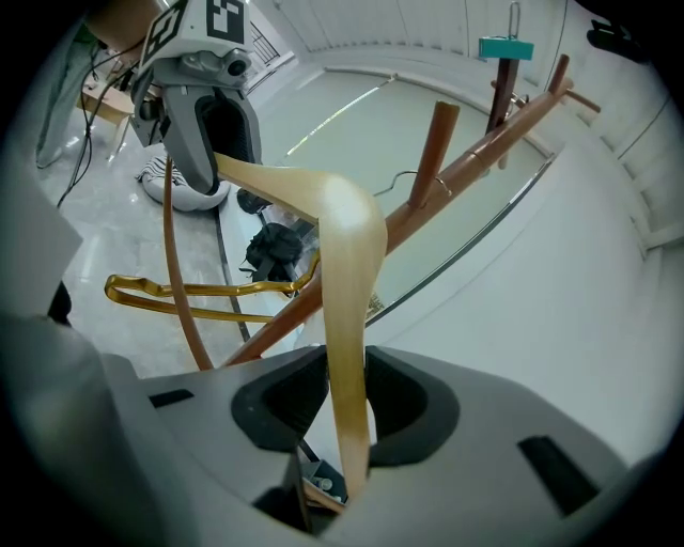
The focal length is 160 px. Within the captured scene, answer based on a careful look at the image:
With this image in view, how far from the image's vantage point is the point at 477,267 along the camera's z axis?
54.4 cm

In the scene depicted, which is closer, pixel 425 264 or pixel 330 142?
pixel 425 264

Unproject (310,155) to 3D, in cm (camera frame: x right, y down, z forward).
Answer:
(-35.7, -115.5, 142.2)

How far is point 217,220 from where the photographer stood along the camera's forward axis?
1.478 meters

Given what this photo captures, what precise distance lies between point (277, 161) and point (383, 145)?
4.257ft

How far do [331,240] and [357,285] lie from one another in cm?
3.7

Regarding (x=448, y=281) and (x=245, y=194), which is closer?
(x=448, y=281)

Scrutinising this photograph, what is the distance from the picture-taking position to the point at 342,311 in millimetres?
109

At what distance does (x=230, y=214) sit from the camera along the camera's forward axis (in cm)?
137.6

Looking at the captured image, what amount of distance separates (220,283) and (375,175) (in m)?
1.504

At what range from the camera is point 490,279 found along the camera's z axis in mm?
517

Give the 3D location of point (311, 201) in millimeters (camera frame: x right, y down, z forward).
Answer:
(-25, -51, 114)

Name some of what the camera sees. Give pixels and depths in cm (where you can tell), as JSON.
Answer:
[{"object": "wire hook", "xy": [409, 173]}, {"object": "slanted peg", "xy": [434, 150], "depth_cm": 9.9}]

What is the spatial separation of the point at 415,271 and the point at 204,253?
1.691 meters

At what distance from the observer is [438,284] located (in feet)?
1.957

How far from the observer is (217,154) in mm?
105

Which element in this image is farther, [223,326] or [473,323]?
[223,326]

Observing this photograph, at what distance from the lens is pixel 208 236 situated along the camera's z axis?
129.4 centimetres
